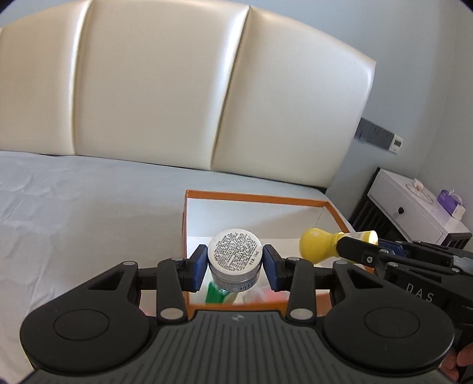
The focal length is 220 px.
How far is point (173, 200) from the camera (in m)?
0.511
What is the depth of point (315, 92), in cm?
55.2
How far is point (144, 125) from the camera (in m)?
0.552
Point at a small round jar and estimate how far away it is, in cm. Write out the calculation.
Pixel: (235, 260)
Edges: (208, 259), (261, 261)
Size in pixels = sqrt((261 - 208)**2 + (261 - 259)**2) = 53 px
Actual size ~ 3.3 cm
Distance = focal length * actual size / size in pixels = 220 * 3.3 / 53 = 13.7 cm
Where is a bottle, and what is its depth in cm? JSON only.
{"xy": [317, 245], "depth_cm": 19.7}
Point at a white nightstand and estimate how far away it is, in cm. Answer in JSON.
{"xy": [414, 209], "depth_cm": 62.3}
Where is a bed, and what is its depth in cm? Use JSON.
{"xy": [74, 206], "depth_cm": 39.8}
